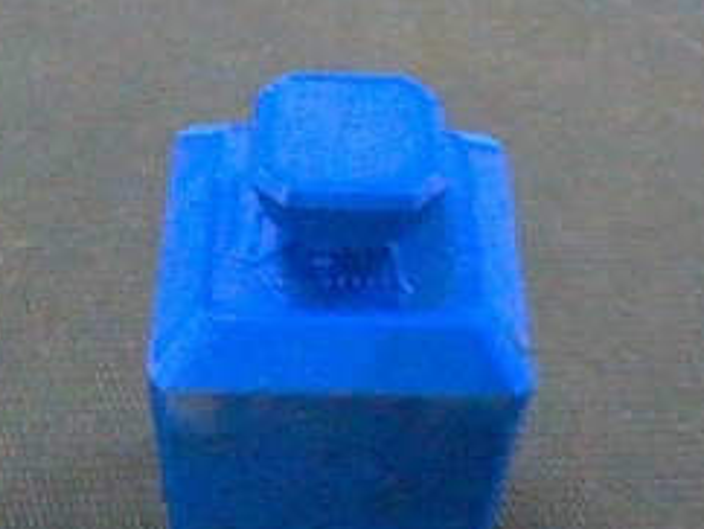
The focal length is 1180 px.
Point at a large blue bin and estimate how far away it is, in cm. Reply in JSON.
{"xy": [341, 344], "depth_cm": 13.7}
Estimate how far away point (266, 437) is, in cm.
14.6
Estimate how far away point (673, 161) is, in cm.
28.0
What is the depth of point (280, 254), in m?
0.14
